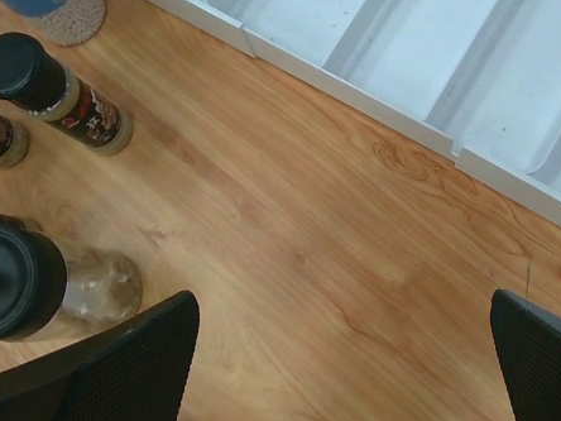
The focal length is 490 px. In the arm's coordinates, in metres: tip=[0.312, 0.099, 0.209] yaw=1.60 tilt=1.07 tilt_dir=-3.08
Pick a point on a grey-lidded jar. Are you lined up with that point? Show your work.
Grey-lidded jar: pixel (15, 70)
Going straight down, the gripper lands at: (363, 324)
Gap right in the picture ≈ -0.193 m
Gap up in the picture ≈ 0.140 m
Picture right, in the arm's axes = (cos(yaw), sin(yaw)) = (cos(1.60), sin(1.60)) = (-0.029, 1.000)
Picture up, in the arm's axes = (-sin(yaw), cos(yaw)) = (-1.000, -0.029)
Move = gap right × picture right + gap up × picture up = -0.193 × (-0.029, 1.000) + 0.140 × (-1.000, -0.029) = (-0.134, -0.197) m
New position = tip + move = (0.312, 0.099) + (-0.134, -0.197) = (0.178, -0.098) m
Length of the move = √((-0.134)² + (-0.197)²) = 0.238 m
Lined up (within 0.02 m)? 0.238 ≥ 0.02, so no
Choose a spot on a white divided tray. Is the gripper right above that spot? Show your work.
White divided tray: pixel (528, 57)
Going straight down, the gripper lands at: (363, 324)
Gap right in the picture ≈ 0.123 m
Gap up in the picture ≈ 0.192 m
Picture right, in the arm's axes = (cos(yaw), sin(yaw)) = (cos(1.60), sin(1.60)) = (-0.029, 1.000)
Picture up, in the arm's axes = (-sin(yaw), cos(yaw)) = (-1.000, -0.029)
Move = gap right × picture right + gap up × picture up = 0.123 × (-0.029, 1.000) + 0.192 × (-1.000, -0.029) = (-0.196, 0.117) m
New position = tip + move = (0.312, 0.099) + (-0.196, 0.117) = (0.116, 0.216) m
Length of the move = √((-0.196)² + 0.117²) = 0.228 m
Lined up (within 0.02 m)? 0.228 ≥ 0.02, so no
